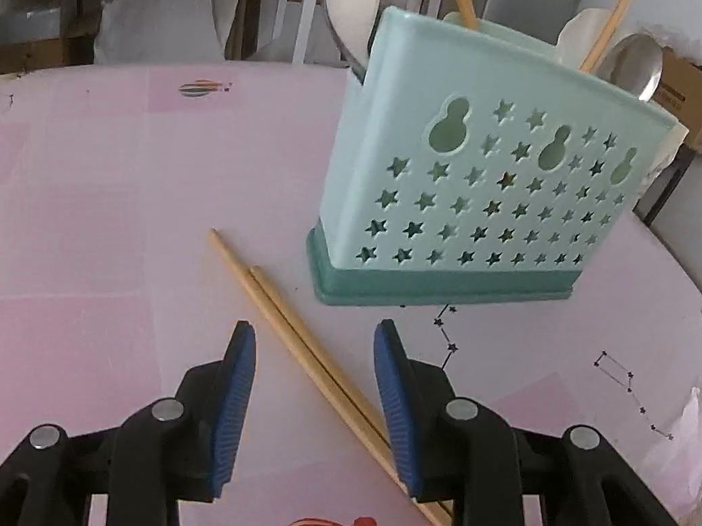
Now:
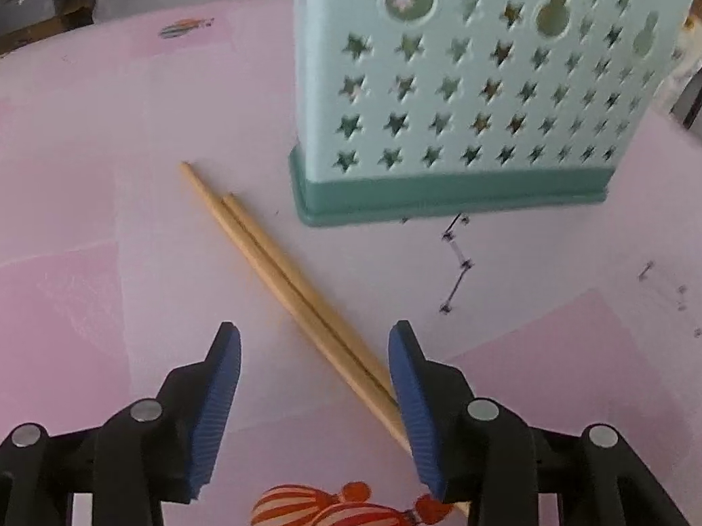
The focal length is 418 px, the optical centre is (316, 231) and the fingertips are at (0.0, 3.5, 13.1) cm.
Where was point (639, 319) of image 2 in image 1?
[592, 398]
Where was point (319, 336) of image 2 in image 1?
[333, 396]
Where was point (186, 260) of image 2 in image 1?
[218, 322]
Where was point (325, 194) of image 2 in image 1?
[343, 279]
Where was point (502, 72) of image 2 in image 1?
[503, 195]
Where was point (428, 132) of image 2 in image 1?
[436, 237]
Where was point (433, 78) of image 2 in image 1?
[450, 197]
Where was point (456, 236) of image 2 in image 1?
[444, 323]
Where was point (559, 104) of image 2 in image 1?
[544, 220]
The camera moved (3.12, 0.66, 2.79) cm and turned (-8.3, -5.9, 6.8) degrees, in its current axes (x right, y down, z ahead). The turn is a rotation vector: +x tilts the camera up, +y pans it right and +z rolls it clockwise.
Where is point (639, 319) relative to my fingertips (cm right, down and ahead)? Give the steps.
Match in image 1: (592, 398)
Lens distortion: too large to triangulate
Depth by eye: about 14.9 cm
Right of the camera: about 15.2 cm
Down from the camera: about 4.1 cm
Offset = (right, down, depth) - fingertips = (15.2, 4.1, 14.9) - (0.0, 3.5, 13.1) = (15.2, 0.6, 1.8) cm
Would the fingertips close on that exact spot? no
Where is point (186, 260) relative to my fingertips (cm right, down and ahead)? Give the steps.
Match in image 1: (218, 322)
Lens distortion: small
Without the rotation = (218, 322) rotated by (8.3, 5.9, -6.8) degrees = (272, 267)
Parallax in x = 272 - 186 = 86 px
Pixels from centre = 272 - 316 = -44 px
Depth = (focal length * move right - pixels from centre * move ahead) / parallax = (418 * 3.12 - (-44) * 2.79) / 86 = (1304.16 - (-122.76)) / 86 = 1426.92 / 86 = 16.6 cm
Right of the camera: about -5.3 cm
Down from the camera: about 1.2 cm
Offset = (right, down, depth) - fingertips = (-5.3, 1.2, 16.6) - (0.0, 3.5, 13.1) = (-5.3, -2.3, 3.5) cm
Would the fingertips close on that exact spot? no
